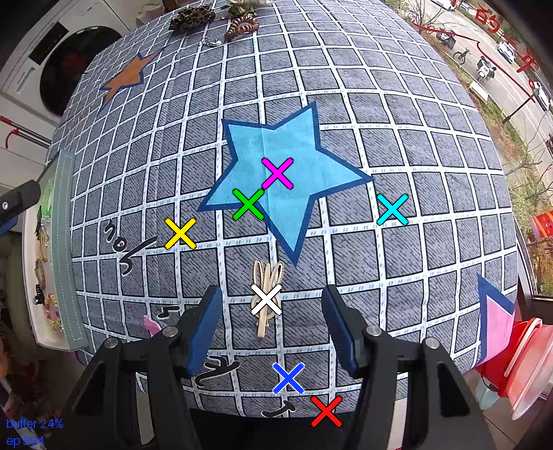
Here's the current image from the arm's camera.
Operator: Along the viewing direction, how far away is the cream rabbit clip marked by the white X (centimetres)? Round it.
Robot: 15cm
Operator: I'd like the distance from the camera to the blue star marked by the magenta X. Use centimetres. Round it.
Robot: 16cm
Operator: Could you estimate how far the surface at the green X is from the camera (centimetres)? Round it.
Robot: 16cm
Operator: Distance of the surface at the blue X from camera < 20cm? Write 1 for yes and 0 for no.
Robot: 1
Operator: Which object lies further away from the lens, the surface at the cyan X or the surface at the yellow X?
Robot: the surface at the yellow X
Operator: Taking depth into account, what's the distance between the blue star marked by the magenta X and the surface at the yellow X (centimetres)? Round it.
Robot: 9cm
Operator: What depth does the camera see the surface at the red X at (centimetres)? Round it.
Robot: 13cm
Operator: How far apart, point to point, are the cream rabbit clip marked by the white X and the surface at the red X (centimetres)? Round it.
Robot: 12cm
